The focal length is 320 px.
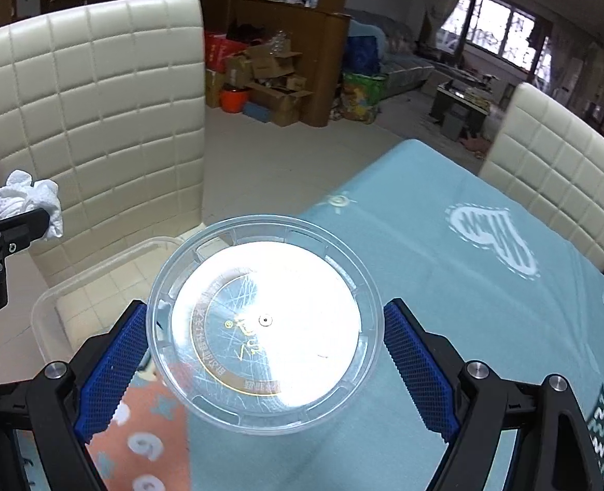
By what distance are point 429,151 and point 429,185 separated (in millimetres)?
135

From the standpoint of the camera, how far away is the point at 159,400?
0.18 meters

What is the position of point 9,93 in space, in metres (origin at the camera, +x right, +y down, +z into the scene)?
(-0.380, -0.195, 0.249)

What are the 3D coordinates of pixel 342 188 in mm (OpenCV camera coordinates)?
(52, -71, 395)

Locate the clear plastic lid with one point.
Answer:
[264, 325]

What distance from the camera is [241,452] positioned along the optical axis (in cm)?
16.9

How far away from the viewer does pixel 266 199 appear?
1.56m

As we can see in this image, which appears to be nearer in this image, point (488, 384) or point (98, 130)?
point (488, 384)

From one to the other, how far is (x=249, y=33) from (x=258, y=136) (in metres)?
0.83

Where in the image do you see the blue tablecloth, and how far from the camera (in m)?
(448, 283), 0.310 m

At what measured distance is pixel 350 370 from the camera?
0.12 m

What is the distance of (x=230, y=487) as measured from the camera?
0.15 metres

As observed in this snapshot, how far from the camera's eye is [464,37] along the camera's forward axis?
13.456ft

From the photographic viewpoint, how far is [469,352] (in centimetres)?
25.4

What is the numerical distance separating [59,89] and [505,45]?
6.03 metres

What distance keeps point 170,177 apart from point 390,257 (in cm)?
44.1

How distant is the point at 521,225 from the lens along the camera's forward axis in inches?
17.03

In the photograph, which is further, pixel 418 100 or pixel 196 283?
pixel 418 100

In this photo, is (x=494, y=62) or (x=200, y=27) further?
(x=494, y=62)
